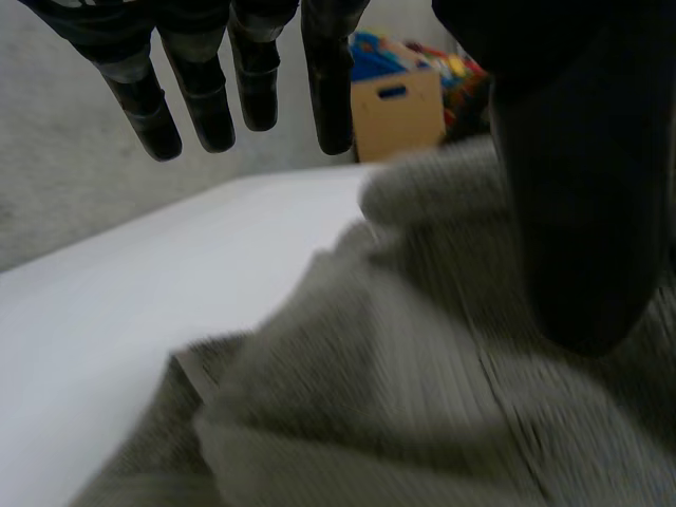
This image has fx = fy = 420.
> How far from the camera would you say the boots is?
The camera can't see the boots from here.
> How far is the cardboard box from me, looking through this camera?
The depth is 46.3 inches.
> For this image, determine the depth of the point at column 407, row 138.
It's 47.0 inches away.
